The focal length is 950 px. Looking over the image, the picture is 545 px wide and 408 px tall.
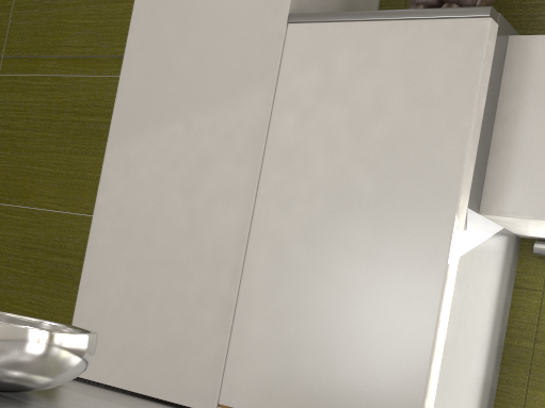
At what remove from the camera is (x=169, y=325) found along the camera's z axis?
2.48 m

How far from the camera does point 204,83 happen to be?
2573 mm

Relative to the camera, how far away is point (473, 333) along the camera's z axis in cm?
230

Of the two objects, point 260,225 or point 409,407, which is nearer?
point 409,407

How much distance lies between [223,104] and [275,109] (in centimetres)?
16

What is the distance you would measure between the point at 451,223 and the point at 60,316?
1.18m

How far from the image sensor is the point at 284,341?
2.30 meters

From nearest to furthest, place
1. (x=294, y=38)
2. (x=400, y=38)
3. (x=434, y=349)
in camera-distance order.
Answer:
(x=434, y=349)
(x=400, y=38)
(x=294, y=38)

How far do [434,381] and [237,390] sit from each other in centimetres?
50

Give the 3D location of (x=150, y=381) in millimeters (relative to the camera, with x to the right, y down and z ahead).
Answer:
(-322, 472, 2472)

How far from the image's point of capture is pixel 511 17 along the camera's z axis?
2667mm

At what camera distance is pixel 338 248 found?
2.27m

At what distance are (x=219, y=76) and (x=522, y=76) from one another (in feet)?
2.55

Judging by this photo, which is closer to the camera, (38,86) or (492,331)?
(492,331)

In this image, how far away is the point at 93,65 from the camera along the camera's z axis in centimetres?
280

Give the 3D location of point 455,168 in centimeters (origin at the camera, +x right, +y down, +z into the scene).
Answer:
(41, -8, 216)

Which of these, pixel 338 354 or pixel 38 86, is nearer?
pixel 338 354

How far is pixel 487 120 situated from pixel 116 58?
43.5 inches

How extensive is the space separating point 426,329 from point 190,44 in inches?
41.2

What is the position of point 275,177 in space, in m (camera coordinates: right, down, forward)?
(0.01, -0.07, 2.40)

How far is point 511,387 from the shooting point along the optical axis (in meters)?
2.47

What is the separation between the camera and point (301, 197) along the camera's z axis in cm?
235

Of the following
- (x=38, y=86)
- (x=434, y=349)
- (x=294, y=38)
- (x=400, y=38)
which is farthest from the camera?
(x=38, y=86)
